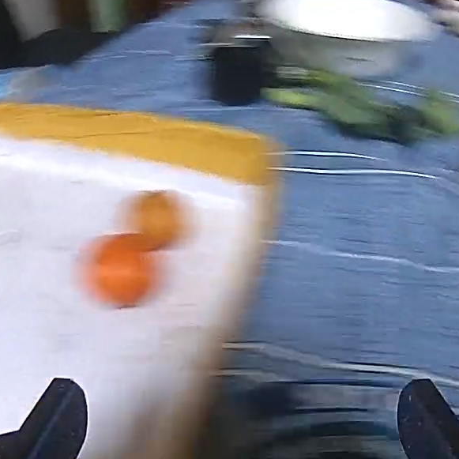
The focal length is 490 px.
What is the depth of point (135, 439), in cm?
16.6
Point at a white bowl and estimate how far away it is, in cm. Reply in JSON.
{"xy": [355, 49], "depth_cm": 33.2}
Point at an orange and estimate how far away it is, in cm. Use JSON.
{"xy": [118, 266], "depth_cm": 19.5}
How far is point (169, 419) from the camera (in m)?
0.17
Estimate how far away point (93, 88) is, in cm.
36.6
